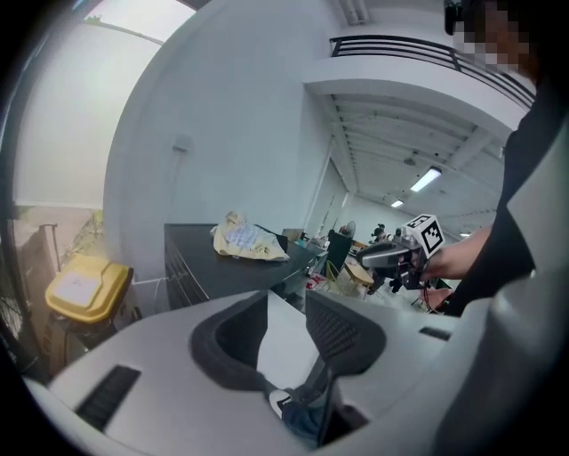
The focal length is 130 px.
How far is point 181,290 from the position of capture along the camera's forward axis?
355 mm

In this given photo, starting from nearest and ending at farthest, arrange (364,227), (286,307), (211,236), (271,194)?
(286,307)
(211,236)
(271,194)
(364,227)

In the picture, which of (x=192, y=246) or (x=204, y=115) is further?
(x=204, y=115)

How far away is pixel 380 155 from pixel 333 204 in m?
2.074

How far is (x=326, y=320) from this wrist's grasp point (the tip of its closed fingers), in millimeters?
39

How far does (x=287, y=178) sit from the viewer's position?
1476 mm

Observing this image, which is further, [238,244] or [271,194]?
[271,194]

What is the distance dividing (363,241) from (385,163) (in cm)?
289.1

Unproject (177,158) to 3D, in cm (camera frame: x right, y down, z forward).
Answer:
(-60.5, -39.0, 58.2)

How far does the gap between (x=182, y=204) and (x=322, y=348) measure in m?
0.941

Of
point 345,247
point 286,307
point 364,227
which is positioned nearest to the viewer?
point 286,307

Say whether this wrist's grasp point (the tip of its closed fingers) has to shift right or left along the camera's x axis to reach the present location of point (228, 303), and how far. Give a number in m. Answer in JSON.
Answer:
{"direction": "left", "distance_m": 0.048}

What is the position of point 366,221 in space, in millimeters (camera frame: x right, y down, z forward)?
(3058, -226, 4561)

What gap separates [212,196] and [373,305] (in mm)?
1001

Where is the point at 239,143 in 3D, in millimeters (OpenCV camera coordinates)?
(-332, -611, 858)

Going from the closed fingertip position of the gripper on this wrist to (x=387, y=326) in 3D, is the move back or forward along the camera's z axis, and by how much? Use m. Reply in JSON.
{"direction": "back", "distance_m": 0.065}

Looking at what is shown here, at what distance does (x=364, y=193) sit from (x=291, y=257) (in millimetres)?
5205

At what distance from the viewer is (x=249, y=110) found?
0.786 meters

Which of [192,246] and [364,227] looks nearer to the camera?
[192,246]

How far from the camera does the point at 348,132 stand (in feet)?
6.657

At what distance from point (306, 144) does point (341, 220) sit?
407.9 centimetres

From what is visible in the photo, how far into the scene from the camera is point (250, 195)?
3.715ft

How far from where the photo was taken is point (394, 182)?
3.072 meters

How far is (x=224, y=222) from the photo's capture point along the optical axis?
0.631 metres

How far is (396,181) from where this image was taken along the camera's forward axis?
2.981 meters

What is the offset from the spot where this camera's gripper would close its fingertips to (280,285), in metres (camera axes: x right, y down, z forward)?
(-0.022, 0.128, 0.288)

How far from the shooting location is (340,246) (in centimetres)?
279.5
